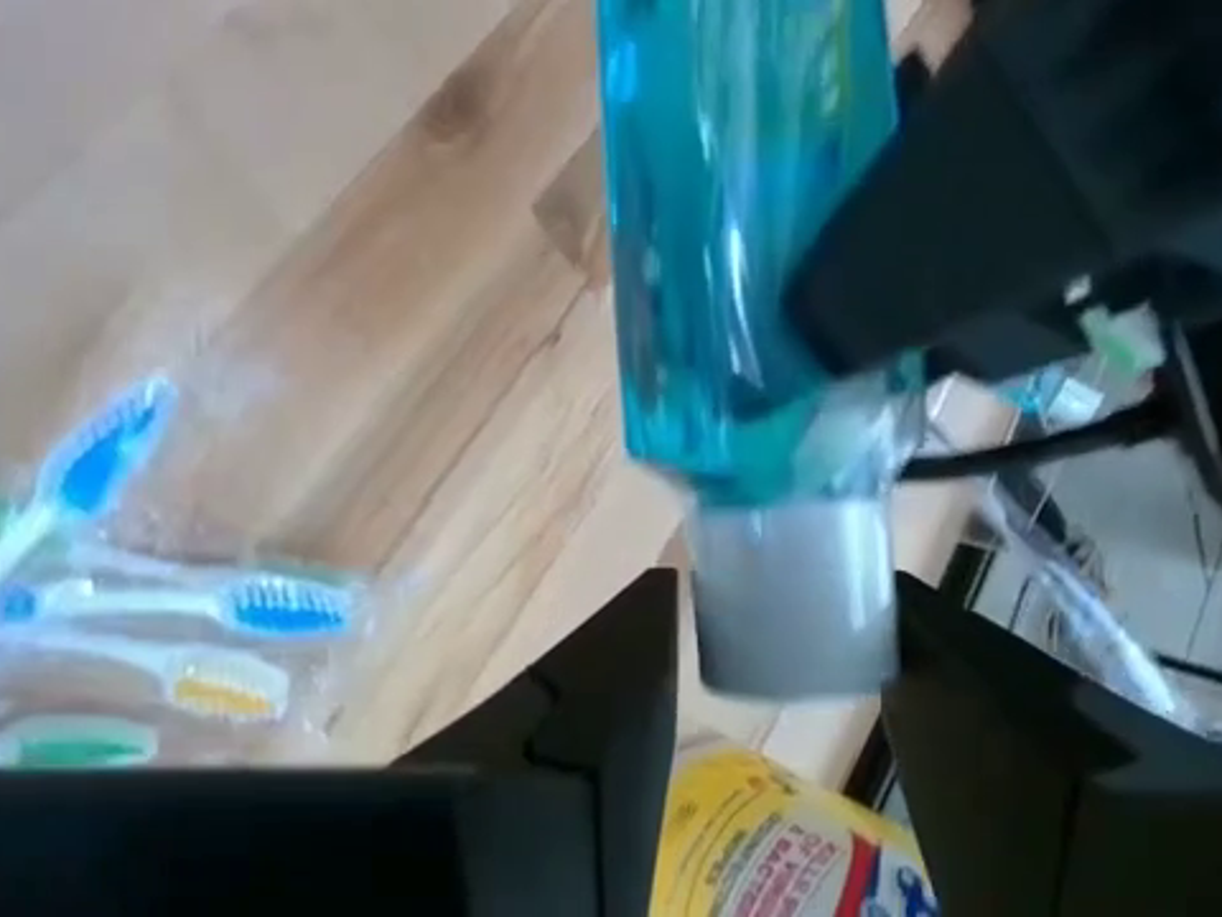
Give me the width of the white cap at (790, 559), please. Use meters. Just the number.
0.02
